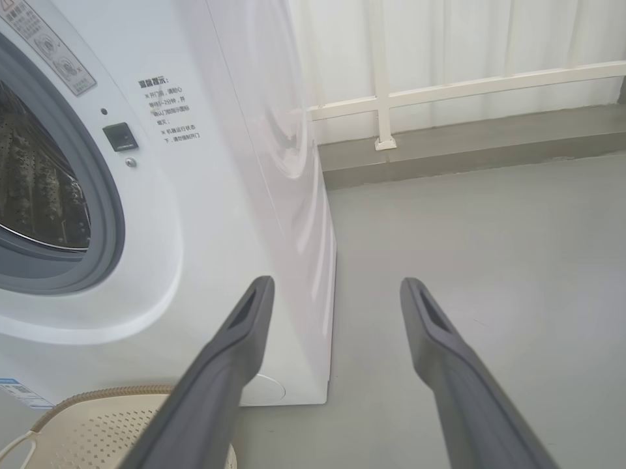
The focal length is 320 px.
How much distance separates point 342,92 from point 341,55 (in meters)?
0.115

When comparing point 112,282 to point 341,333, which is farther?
point 341,333

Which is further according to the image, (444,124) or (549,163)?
(444,124)

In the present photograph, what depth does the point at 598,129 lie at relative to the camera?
1010mm

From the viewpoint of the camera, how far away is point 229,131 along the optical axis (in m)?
0.271

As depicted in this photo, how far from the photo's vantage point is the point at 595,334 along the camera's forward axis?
0.520 m

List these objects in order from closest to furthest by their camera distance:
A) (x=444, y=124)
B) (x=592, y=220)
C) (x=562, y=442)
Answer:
1. (x=562, y=442)
2. (x=592, y=220)
3. (x=444, y=124)

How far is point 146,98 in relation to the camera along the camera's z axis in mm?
251

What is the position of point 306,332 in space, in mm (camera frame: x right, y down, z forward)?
(-9, 134, 426)

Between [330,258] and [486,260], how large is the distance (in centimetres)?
37.4

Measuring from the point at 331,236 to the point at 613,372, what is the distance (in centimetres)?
59.9

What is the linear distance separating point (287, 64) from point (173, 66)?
0.320 meters

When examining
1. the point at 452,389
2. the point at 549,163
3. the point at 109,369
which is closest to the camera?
the point at 452,389

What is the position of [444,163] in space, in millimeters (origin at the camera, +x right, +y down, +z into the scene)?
(452, -243, 1098)

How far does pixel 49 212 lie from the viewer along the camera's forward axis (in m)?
0.644

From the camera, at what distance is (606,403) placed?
423mm

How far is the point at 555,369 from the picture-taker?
48.7 centimetres

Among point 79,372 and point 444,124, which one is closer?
point 79,372

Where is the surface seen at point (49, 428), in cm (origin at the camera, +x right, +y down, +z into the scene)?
(-39.4, 28.9, 45.2)

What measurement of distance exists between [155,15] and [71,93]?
0.363ft

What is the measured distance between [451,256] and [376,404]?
42.6 centimetres

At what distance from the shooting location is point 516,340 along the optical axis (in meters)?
0.548

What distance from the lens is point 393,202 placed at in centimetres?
105.4
